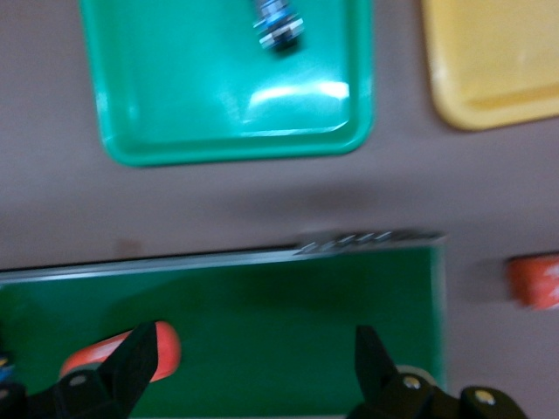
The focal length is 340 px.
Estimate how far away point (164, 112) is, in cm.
33.2
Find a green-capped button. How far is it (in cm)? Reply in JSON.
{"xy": [277, 22], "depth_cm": 27.2}
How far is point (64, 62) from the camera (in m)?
0.335
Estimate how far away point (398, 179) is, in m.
0.318
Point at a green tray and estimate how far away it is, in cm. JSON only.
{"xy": [174, 97], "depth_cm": 32.8}
